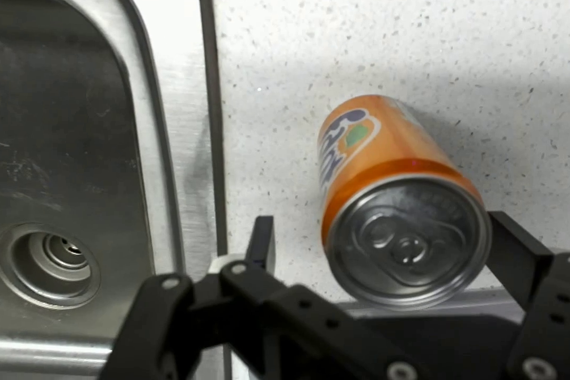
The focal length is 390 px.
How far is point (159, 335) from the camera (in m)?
0.086
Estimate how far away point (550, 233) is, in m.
0.245
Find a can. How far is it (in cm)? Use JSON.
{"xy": [406, 228], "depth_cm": 12.4}
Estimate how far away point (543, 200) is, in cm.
23.5
